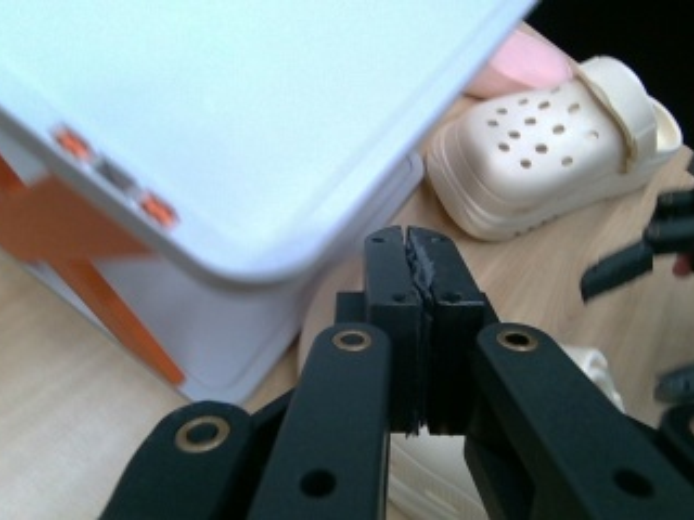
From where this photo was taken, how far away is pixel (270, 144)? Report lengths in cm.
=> 13.3
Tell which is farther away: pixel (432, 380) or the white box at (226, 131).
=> white box at (226, 131)
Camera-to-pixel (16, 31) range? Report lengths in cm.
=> 12.6
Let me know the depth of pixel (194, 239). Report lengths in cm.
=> 11.2
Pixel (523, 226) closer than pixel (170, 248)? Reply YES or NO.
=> NO.
